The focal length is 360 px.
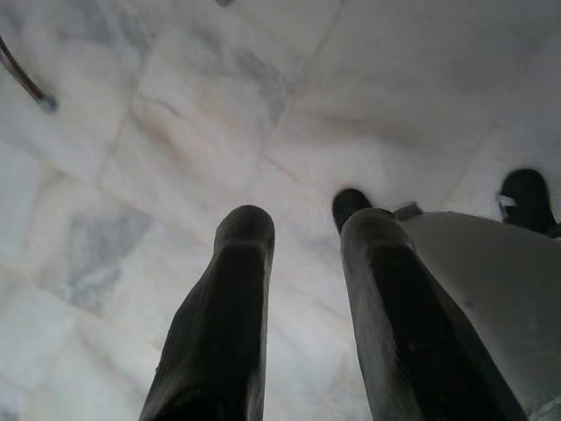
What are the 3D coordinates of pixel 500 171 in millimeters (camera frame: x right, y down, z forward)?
(353, -61, 577)

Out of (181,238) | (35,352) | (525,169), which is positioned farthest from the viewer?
(35,352)

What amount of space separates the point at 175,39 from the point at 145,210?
317 mm

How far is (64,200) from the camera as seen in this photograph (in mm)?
694

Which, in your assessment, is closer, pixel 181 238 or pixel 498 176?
pixel 498 176

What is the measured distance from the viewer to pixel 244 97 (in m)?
0.63

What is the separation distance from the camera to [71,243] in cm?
70.0

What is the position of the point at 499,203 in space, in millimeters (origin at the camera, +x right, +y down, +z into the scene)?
(355, -9, 584)

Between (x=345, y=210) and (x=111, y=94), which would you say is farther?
(x=111, y=94)

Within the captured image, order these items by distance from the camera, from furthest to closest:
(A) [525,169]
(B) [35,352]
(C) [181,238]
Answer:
1. (B) [35,352]
2. (C) [181,238]
3. (A) [525,169]

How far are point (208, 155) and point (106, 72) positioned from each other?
10.20 inches

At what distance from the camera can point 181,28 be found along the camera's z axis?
643 mm

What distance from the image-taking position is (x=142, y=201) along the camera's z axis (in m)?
0.67

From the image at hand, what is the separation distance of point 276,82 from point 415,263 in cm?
59.8

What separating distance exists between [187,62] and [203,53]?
0.04 metres

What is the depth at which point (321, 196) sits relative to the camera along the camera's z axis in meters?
0.62

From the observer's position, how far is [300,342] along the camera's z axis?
65.5 cm

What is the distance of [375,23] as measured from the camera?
1.934ft

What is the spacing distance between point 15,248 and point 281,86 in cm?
62.2

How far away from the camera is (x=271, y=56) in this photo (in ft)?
2.04

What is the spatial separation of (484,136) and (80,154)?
721 mm

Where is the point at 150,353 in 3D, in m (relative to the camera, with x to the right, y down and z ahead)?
(-0.260, 0.282, 0.699)
